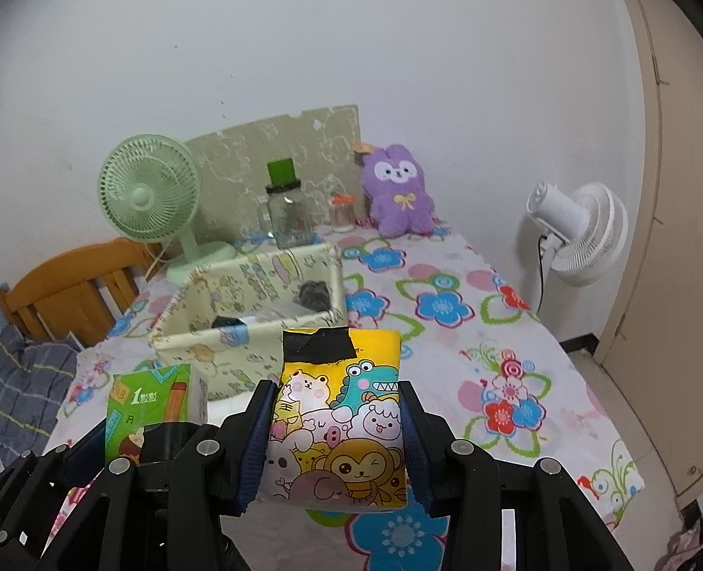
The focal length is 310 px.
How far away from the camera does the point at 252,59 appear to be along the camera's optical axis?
0.515 metres

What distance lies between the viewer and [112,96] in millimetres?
472

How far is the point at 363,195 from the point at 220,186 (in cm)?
34.3

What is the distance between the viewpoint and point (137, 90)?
48.7 centimetres

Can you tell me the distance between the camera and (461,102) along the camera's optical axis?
2.014 ft

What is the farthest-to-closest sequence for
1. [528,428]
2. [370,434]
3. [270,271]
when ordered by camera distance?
[270,271] → [528,428] → [370,434]

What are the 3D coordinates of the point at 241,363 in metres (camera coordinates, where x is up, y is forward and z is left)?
(-0.072, 0.268, 0.104)

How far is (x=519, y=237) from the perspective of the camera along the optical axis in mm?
812

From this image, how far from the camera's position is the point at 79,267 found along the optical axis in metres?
0.643

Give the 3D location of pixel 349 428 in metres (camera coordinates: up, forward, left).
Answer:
(-0.047, 0.093, 0.000)

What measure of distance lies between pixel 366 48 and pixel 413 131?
230 millimetres

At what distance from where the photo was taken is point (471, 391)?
276mm

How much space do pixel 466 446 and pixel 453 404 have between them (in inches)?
8.48

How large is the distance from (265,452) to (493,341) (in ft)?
1.030

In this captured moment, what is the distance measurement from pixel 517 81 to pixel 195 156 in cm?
83.1

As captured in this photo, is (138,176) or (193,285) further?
(138,176)

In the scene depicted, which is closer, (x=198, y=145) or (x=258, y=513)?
(x=258, y=513)

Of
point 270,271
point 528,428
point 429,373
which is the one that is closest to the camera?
point 528,428

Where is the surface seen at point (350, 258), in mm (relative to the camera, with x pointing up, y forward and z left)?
(48, 551, 1)

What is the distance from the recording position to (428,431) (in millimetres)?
82

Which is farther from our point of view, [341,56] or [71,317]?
[71,317]

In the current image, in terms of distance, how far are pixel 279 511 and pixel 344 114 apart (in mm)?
709

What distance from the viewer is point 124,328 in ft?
1.474
